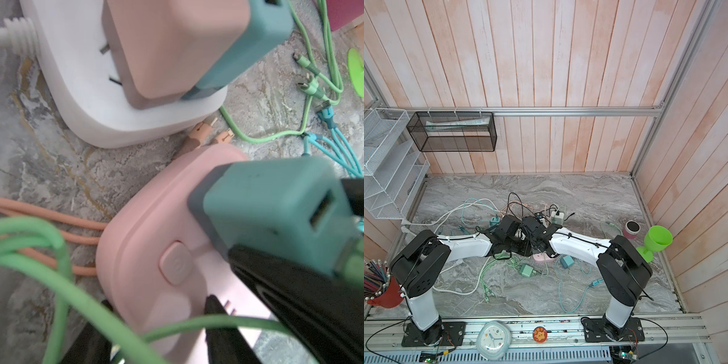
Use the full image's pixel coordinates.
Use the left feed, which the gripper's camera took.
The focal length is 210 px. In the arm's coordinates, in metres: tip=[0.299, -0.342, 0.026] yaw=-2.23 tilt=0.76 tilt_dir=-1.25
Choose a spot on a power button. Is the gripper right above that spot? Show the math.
Power button: pixel (176, 262)
Where the gripper would land: (156, 308)
Error right in the picture ~ 0.003 m
Error up in the picture ~ 0.020 m
Picture right, in the arm's axes = (cos(yaw), sin(yaw)) = (cos(-2.23), sin(-2.23)) = (-0.612, -0.790)
Picture up, in the arm's axes = (-sin(yaw), cos(yaw)) = (0.790, -0.612)
Move = error right * picture right + error up * picture up = 0.003 * (-0.612, -0.790) + 0.020 * (0.790, -0.612) = (0.014, -0.015) m
Target = tip + move = (0.299, -0.342) + (0.014, -0.015) = (0.313, -0.357) m
Distance to move = sqrt(0.014**2 + (-0.015)**2) = 0.021 m
Lined up (within 0.02 m)? 0.021 >= 0.02, so no
